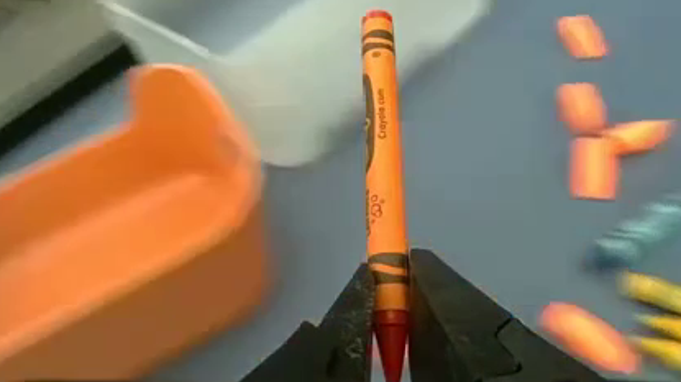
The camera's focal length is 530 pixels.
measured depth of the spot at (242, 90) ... 0.208 m
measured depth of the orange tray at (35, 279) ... 0.227 m
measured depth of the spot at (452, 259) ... 0.205 m
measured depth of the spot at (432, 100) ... 0.267 m
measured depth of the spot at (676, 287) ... 0.180 m
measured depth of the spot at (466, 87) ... 0.269 m
